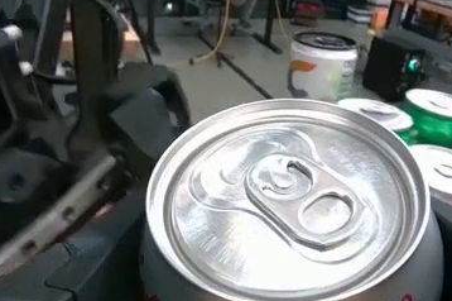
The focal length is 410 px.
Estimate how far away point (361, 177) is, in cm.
8.5
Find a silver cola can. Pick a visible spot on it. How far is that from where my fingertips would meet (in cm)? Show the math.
Where the fingertips would meet: pixel (294, 213), depth: about 10.9 cm
Silver cola can: pixel (292, 267), depth: about 7.1 cm
Forward = object depth - fingertip depth = 7.1 - 10.9 = -3.8 cm
Right of the fingertips: about -0.4 cm
Down from the fingertips: about 0.3 cm
Distance = sqrt(forward^2 + right^2 + down^2) = sqrt((-3.8)^2 + (-0.4)^2 + 0.3^2) = 3.8 cm
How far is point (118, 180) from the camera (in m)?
0.190
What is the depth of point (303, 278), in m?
0.070
